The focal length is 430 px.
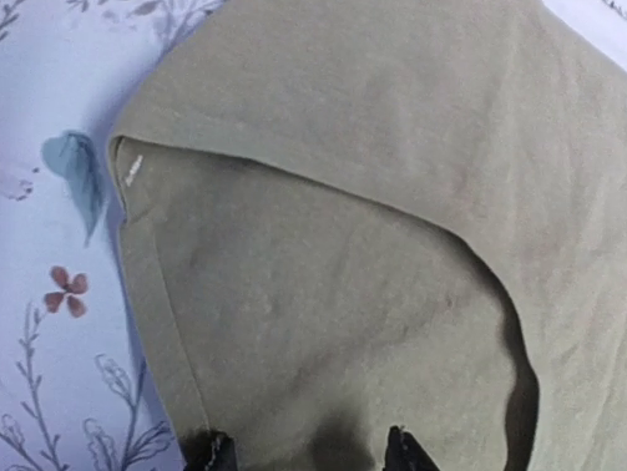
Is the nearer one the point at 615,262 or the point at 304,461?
the point at 304,461

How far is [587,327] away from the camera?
0.121m

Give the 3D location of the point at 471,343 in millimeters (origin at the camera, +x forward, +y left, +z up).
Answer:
(109, -44, -30)

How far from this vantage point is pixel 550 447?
0.117 metres

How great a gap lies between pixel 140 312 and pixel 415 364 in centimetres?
7.0

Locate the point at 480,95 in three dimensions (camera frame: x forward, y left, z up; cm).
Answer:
(11.4, -4.9, 4.1)

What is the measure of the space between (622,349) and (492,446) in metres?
0.066

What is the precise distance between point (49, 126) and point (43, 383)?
64 millimetres

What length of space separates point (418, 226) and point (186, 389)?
2.77 inches

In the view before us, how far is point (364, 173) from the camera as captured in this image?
10.5 cm

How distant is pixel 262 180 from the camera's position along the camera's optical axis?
10.0 cm

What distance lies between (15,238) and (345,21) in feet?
0.338

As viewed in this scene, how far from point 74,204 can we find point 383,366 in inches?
3.39

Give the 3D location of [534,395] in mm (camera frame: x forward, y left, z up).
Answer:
(113, -68, -50)

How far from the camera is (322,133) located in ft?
0.340

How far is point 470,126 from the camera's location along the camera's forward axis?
113mm

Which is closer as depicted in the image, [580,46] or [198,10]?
[198,10]

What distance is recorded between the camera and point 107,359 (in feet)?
0.296

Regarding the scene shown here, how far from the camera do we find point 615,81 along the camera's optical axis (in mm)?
131

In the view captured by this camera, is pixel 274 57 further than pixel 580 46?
No

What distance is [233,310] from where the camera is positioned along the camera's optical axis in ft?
0.320
